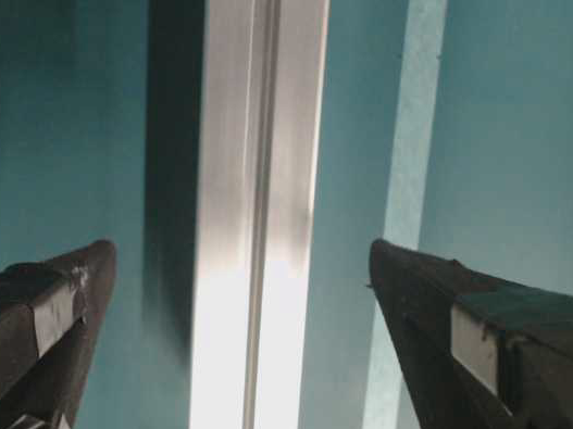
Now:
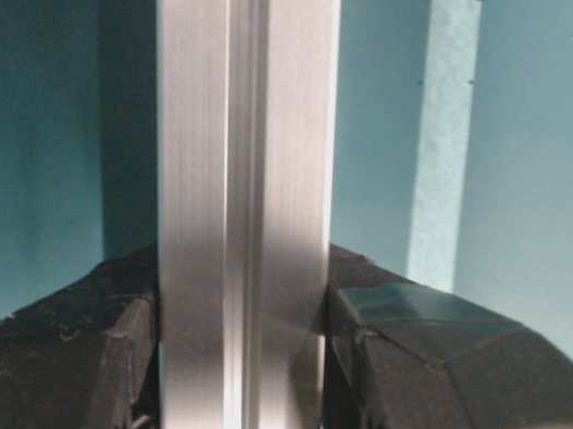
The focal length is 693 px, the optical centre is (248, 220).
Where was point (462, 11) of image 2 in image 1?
[433, 3]
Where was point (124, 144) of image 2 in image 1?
[169, 97]
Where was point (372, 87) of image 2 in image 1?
[362, 59]
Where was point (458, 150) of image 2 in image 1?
[427, 110]
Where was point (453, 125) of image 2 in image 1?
[424, 91]
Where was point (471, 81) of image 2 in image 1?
[439, 58]
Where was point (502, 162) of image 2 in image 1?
[461, 121]
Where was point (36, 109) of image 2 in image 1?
[102, 66]
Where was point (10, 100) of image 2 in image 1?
[82, 59]
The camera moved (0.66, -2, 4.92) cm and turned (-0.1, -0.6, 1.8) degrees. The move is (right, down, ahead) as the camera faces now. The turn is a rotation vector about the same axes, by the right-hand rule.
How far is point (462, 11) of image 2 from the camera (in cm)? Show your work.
Match in image 1: (433, 3)
Lens distortion: small
Without the rotation = (433, 3) rotated by (0.1, 0.6, -1.8) degrees = (434, -5)
Parallax in x = 434 − 462 = -28 px
Pixels from centre = 434 − 248 = 186 px
Depth = (focal length × move right − pixels from centre × move ahead) / parallax = (693 × 0.66 − 186 × 4.92) / (-28) = (457.38 − 915.12) / (-28) = -457.74 / (-28) = 16.3 cm
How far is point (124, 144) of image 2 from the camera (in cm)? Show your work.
Match in image 1: (169, 97)
Lens distortion: small
Without the rotation = (169, 97) rotated by (0.1, 0.6, -1.8) degrees = (172, 98)
Parallax in x = 172 − 124 = 48 px
Pixels from centre = 172 − 248 = -76 px
Depth = (focal length × move right − pixels from centre × move ahead) / parallax = (693 × 0.66 − (-76) × 4.92) / 48 = (457.38 − (-373.92)) / 48 = 831.3 / 48 = 17.3 cm
